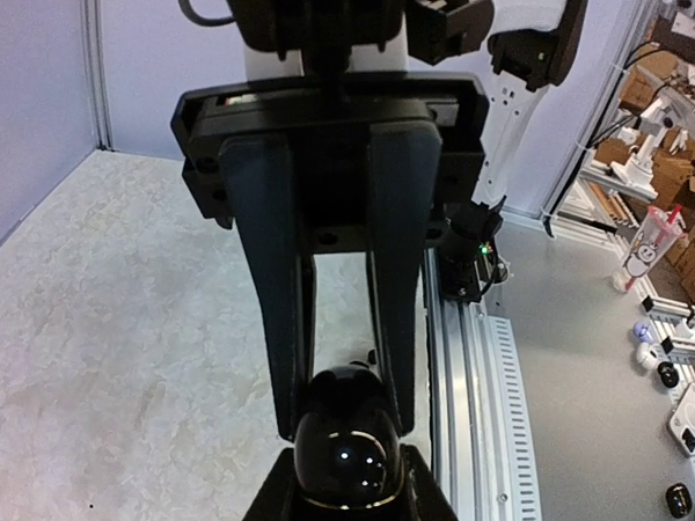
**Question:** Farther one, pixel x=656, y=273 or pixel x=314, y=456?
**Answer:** pixel x=656, y=273

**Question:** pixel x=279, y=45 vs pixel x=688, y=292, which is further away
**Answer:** pixel x=688, y=292

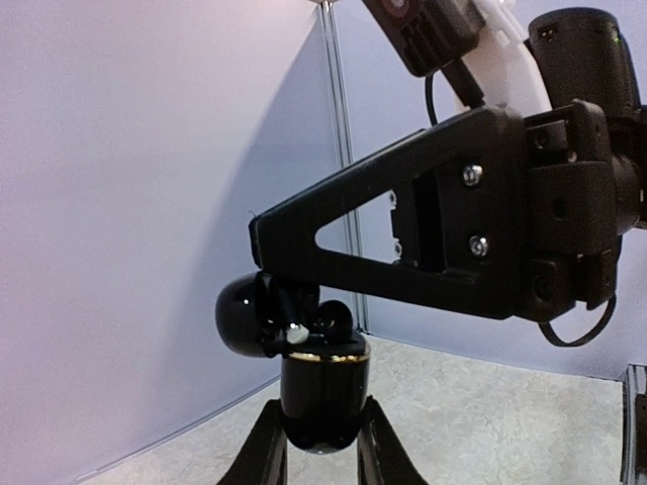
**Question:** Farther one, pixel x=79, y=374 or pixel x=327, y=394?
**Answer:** pixel x=79, y=374

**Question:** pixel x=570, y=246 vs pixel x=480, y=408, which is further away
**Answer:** pixel x=480, y=408

